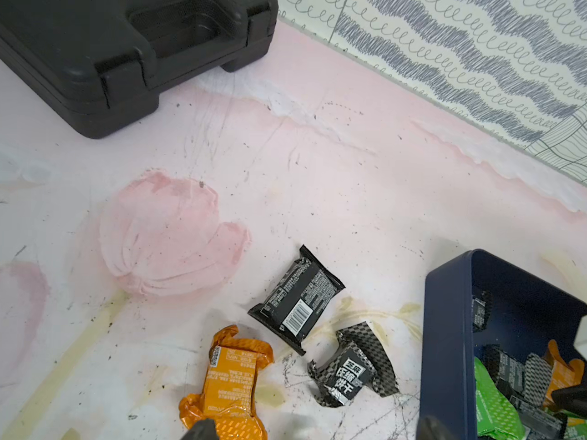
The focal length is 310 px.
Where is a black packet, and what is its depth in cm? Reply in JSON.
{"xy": [290, 311], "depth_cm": 24.9}
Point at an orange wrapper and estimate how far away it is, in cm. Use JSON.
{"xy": [224, 403], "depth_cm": 20.4}
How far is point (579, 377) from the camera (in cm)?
33.5
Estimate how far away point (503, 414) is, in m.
0.269
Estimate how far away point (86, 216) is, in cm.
23.0
